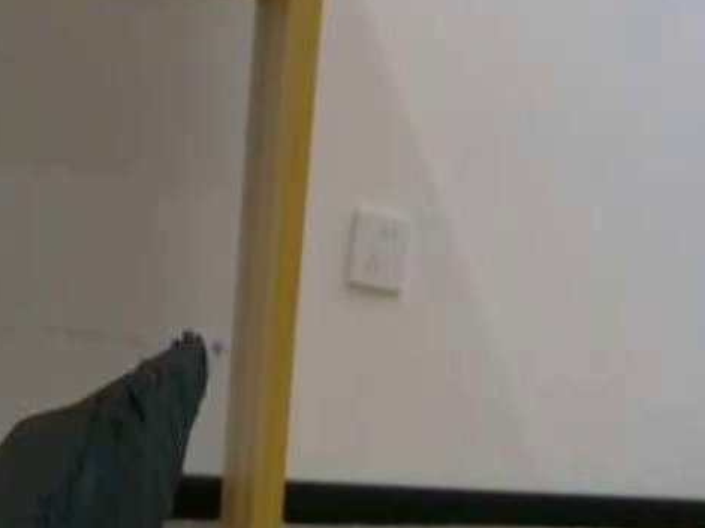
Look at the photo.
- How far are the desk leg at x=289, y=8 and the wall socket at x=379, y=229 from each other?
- Measured point to point, the desk leg at x=289, y=8 and the wall socket at x=379, y=229 are 0.536 m apart.
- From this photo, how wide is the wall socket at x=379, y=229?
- Measured across, the wall socket at x=379, y=229 comes to 0.084 m.
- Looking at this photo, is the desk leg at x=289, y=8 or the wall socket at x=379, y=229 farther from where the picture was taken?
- As for the desk leg at x=289, y=8 and the wall socket at x=379, y=229, the farther away is the wall socket.
